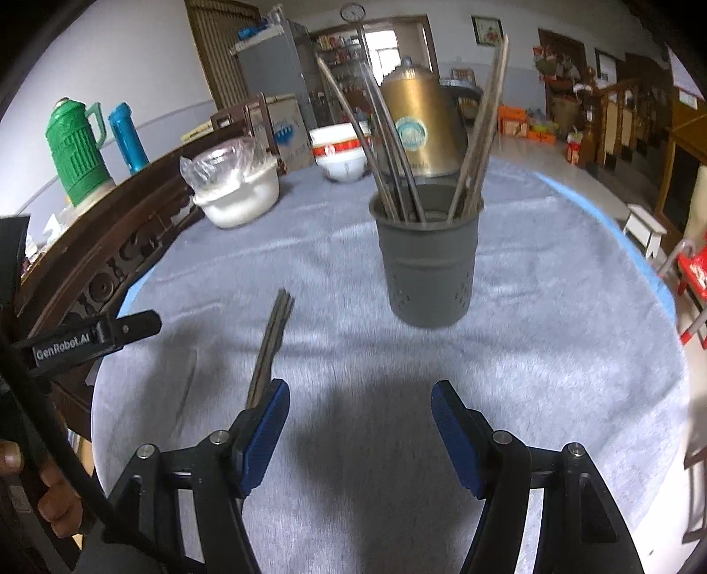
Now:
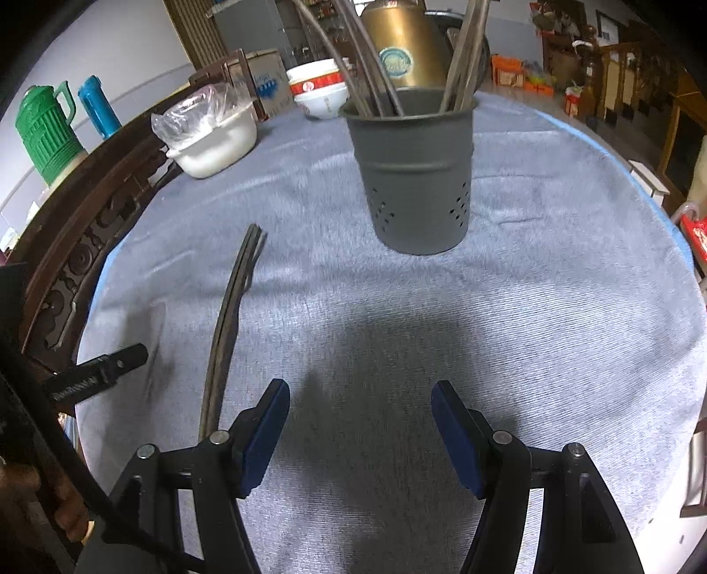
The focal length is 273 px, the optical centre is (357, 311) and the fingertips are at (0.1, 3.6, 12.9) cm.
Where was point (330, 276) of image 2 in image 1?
[353, 345]
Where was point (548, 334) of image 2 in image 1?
[531, 394]
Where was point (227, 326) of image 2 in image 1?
[261, 382]
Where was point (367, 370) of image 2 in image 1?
[383, 424]
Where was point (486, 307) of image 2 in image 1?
[480, 374]
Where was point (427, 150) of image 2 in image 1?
[440, 252]
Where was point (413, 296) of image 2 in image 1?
[422, 365]
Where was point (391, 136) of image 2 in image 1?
[412, 239]
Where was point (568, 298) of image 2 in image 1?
[550, 364]
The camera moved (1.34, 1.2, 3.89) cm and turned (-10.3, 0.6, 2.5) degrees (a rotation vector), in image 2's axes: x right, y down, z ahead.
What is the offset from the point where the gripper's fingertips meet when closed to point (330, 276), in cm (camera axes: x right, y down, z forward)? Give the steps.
Match in image 1: (353, 345)
Lens distortion: small
With the camera's turn undone = (353, 345) rotated by (10.3, -0.6, -2.5) degrees = (351, 296)
Disparity in x = 351 - 330 = 21 px
Pixels from centre = 351 - 357 = -6 px
Depth = (focal length * move right - pixels from centre * move ahead) / disparity = (273 * 1.34 - (-6) * 3.89) / 21 = (365.82 - (-23.34)) / 21 = 389.16 / 21 = 18.5 cm
Right of the camera = (x - centre x) * depth / focal length = (330 - 357) * 18.5 / 273 = -1.8 cm
Down from the camera = (y - centre y) * depth / focal length = (276 - 311) * 18.5 / 273 = -2.4 cm
From the fingertips = (right, down, depth) - fingertips = (-1.8, -2.4, 18.5) - (0.1, 3.6, 12.9) = (-1.9, -6.0, 5.6) cm
Between the fingers? no
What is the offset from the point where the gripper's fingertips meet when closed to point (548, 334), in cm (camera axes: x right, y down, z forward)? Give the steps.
Match in image 1: (531, 394)
Lens distortion: too large to triangulate
Depth ~ 13.5 cm
Right of the camera ~ 11.5 cm
Down from the camera ~ 1.4 cm
From the fingertips = (right, down, depth) - fingertips = (11.5, 1.4, 13.5) - (0.1, 3.6, 12.9) = (11.4, -2.2, 0.6) cm
Between the fingers? no
